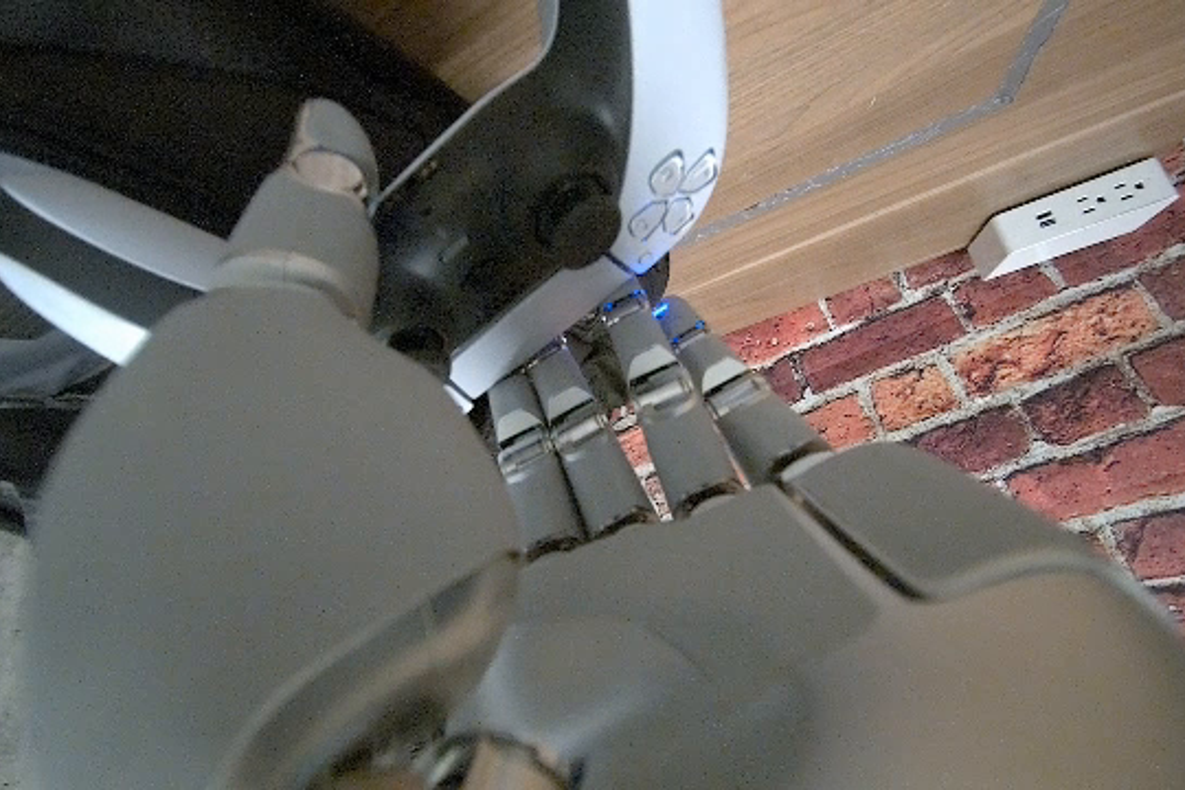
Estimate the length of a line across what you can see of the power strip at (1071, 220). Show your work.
Physical span ≈ 5.9 cm
Edges: (1061, 192), (1081, 245)
Apparent span = √((1081 − 1061)² + (245 − 192)²) = 57 px
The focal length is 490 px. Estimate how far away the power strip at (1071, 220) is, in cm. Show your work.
Depth = focal length × physical span / apparent span = 490 × 5.9 / 57 = 50.7 cm
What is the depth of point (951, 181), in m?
0.455
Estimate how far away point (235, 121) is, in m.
0.144
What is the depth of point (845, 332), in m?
0.652
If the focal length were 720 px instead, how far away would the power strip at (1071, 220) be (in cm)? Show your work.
Depth = focal length × physical span / apparent span = 720 × 5.9 / 57 = 74.5 cm
